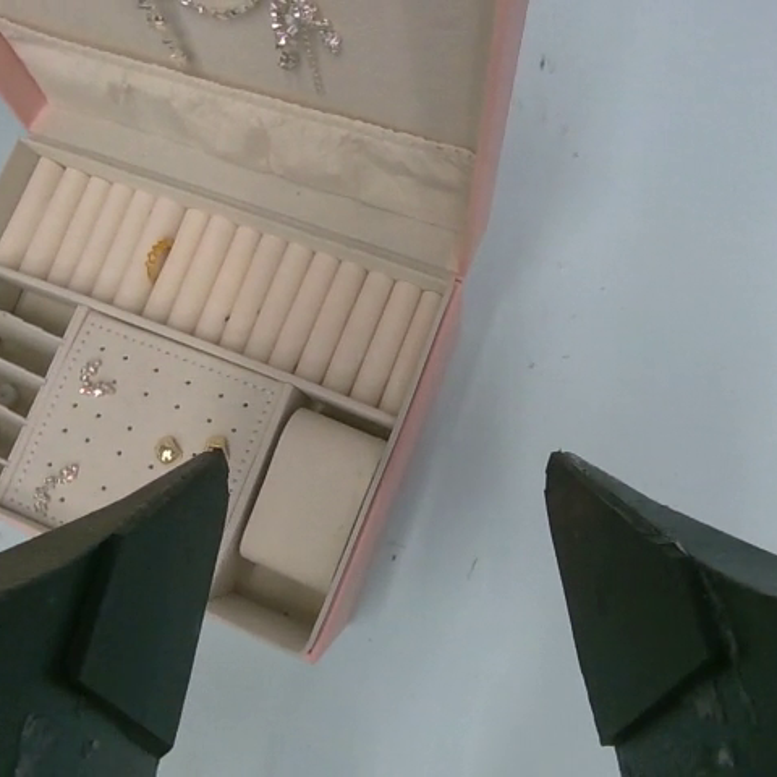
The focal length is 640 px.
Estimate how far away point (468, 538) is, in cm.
32.6
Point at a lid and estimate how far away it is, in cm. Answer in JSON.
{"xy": [400, 128], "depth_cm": 22.9}
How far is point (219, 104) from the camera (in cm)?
24.9
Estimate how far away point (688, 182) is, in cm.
34.3
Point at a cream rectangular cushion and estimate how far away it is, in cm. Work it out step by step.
Location: (324, 462)
Edges: (280, 574), (340, 422)
Apparent span = sqrt((340 - 280)**2 + (574 - 422)**2) = 163 px
Physical span ~ 6.8 cm
Depth = focal length * physical span / apparent span = 640 * 6.8 / 163 = 26.7 cm
